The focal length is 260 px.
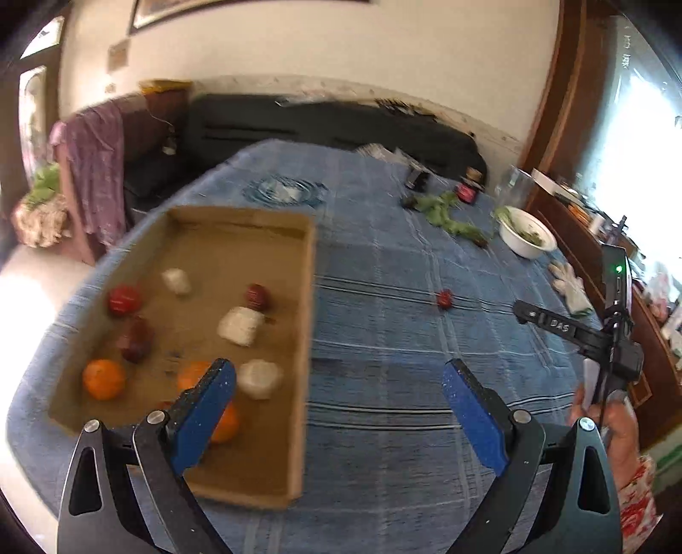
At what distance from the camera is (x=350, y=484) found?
0.15m

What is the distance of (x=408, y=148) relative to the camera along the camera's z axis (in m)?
1.22

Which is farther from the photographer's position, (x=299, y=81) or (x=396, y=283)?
(x=299, y=81)

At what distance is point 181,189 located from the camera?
111.2 cm

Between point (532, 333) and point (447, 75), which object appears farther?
point (447, 75)

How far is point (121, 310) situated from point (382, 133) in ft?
4.50

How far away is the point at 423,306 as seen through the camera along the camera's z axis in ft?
0.98

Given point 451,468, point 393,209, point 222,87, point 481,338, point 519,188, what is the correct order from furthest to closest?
point 222,87 → point 519,188 → point 393,209 → point 481,338 → point 451,468

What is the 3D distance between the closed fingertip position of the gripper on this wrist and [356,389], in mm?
96

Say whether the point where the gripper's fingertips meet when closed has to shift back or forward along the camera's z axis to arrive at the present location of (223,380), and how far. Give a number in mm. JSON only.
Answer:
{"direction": "back", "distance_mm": 36}

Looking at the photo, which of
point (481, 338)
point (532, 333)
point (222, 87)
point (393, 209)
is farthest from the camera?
point (222, 87)

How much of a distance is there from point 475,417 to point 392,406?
13.9cm

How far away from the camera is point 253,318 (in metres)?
0.20

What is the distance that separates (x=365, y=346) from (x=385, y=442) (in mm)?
95

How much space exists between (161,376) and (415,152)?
1427mm

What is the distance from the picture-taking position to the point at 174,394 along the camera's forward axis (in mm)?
165

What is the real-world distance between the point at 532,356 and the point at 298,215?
0.35m

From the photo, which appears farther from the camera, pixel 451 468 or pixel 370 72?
pixel 370 72

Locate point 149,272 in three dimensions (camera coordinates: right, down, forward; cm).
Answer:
(-22.0, -1.6, 24.6)

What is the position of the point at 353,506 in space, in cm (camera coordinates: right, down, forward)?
(1.0, 15.3, 13.5)

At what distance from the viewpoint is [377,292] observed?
301 mm

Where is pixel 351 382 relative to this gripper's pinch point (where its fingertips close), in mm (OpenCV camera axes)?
(10, 47, 83)

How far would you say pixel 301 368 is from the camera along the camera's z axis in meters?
0.19

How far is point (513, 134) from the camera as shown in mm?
1209

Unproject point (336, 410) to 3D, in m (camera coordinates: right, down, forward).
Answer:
(-0.002, 0.099, 0.192)

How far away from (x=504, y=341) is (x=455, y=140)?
1.33 meters

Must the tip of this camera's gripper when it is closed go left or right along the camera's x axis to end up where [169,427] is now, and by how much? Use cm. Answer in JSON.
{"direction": "left", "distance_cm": 5.1}
